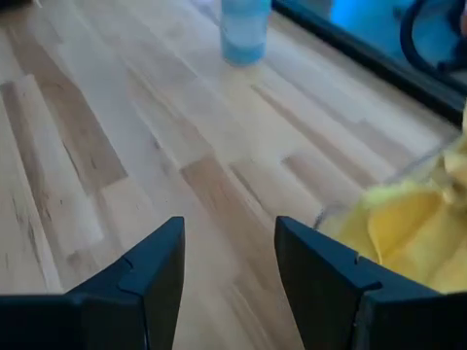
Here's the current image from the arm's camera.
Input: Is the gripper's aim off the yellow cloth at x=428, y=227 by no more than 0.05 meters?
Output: No
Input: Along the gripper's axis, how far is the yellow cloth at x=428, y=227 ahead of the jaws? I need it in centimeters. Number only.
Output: 5.3
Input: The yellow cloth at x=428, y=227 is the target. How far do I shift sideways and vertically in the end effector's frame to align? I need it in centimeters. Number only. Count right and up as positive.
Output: [11.0, -3.0]
